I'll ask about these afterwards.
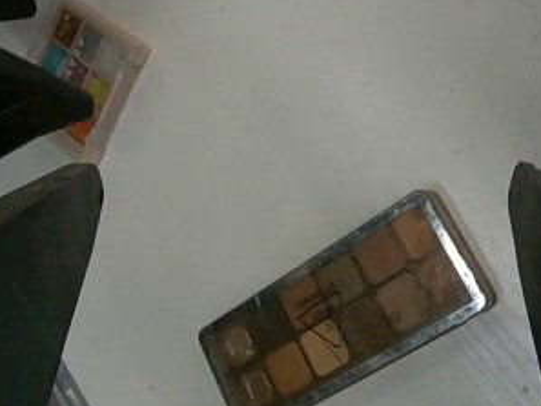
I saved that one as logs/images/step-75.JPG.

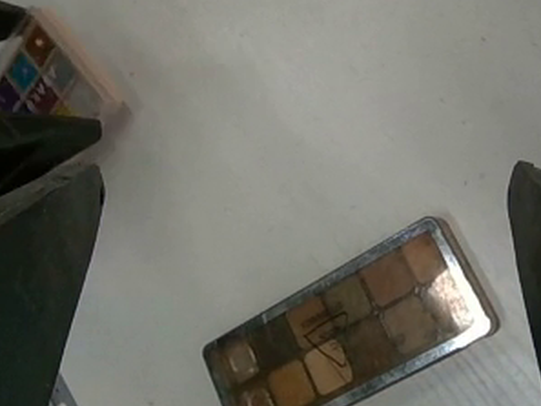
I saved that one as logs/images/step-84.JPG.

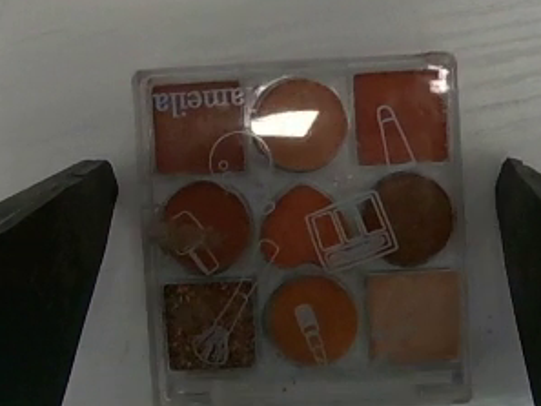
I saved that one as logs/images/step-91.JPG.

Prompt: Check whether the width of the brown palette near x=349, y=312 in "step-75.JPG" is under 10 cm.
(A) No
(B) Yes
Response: B

